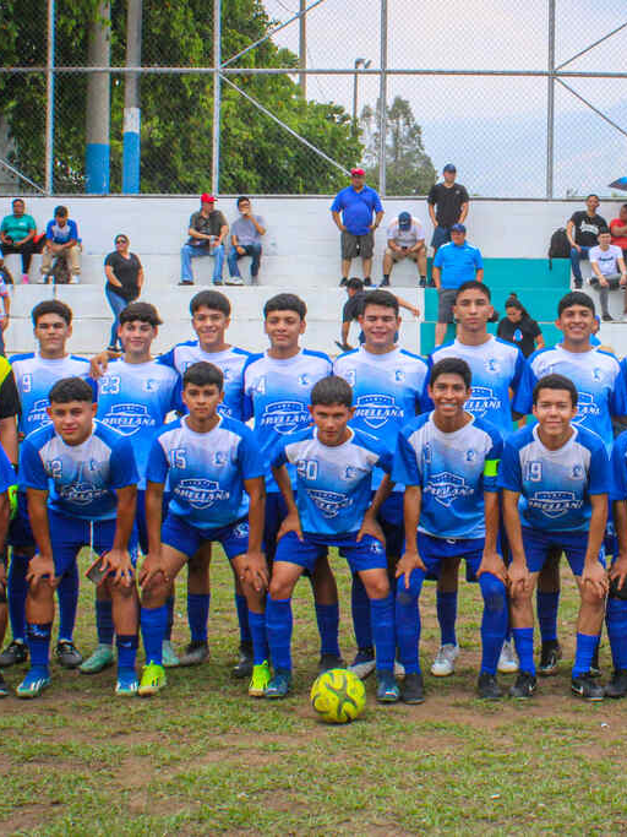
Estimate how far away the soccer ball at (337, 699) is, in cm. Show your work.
Edges: (309, 695), (366, 695)
Actual size ~ 30.2 cm
Size in the image = 366 - 309 = 57 px
Focal length ~ 1130 px
Distance from the camera = focal length * actual size / size in the image = 1130 * 30.2 / 57 = 598.7 cm
